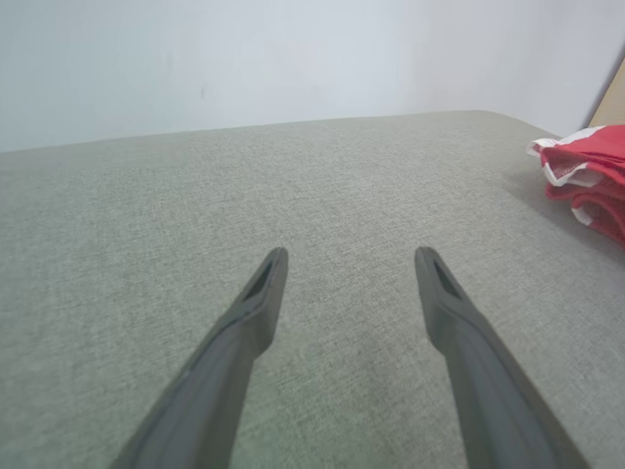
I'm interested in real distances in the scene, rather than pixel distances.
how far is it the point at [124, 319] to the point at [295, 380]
2.9 inches.
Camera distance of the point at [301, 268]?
6.3 inches.
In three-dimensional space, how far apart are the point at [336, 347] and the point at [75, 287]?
4.6 inches.
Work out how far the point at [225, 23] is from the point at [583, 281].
19.1 inches.
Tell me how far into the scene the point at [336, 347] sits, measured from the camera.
5.1 inches.
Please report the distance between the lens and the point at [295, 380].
4.6 inches.
